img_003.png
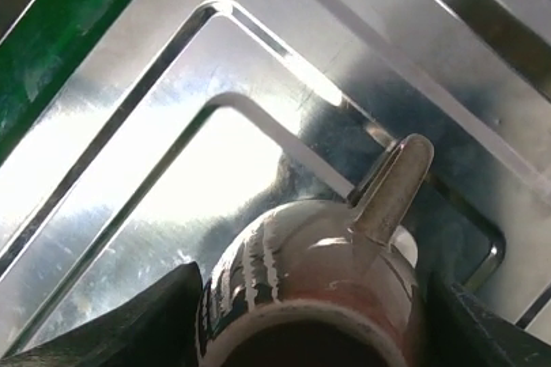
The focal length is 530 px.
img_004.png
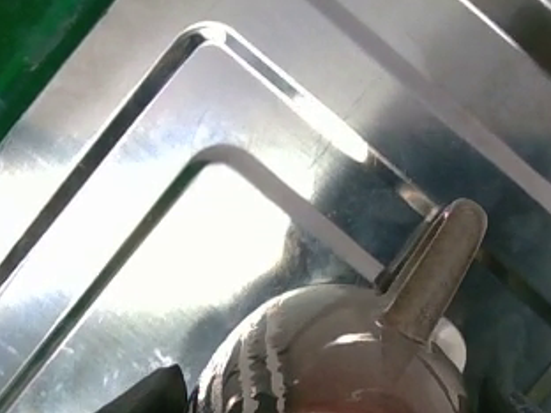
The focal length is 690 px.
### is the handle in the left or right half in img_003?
right

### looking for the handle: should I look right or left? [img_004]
right

